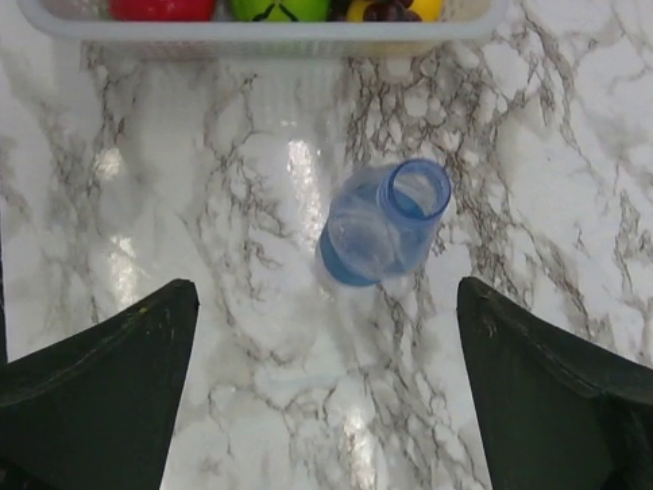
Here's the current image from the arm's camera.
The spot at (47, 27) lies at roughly 35.1 cm from the camera.
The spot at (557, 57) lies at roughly 49.2 cm from the camera.
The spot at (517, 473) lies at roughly 9.8 cm from the camera.
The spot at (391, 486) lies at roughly 42.3 cm from the camera.
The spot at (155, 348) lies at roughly 12.0 cm from the camera.
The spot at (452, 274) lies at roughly 45.2 cm from the camera.
